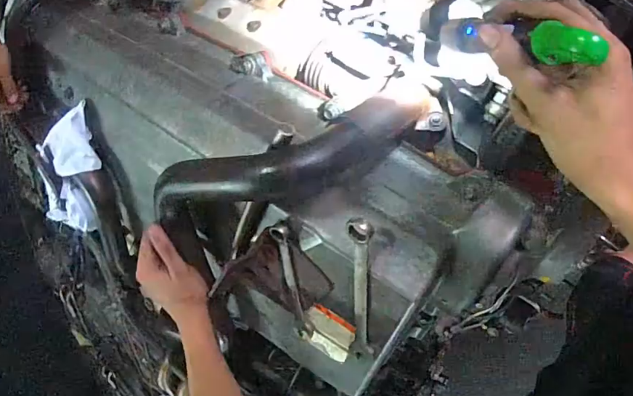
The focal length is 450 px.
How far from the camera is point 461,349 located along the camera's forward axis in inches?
58.23

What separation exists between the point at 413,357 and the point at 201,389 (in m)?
1.044

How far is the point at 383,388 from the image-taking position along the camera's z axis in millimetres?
1293

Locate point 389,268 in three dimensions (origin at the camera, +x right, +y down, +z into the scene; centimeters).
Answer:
(7.0, 6.8, 42.4)

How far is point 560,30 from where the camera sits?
210mm

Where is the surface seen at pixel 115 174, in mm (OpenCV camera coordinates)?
(-319, -48, 651)

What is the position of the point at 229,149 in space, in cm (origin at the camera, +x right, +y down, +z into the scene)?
(-10.1, -5.8, 51.0)

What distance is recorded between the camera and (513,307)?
87.8cm

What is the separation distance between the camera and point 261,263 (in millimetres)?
523

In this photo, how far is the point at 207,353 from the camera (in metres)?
0.487

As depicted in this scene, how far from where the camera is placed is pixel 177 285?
50.2 centimetres

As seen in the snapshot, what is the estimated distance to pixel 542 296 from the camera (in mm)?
837

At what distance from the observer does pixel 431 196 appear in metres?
0.460

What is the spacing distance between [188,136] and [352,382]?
379 millimetres
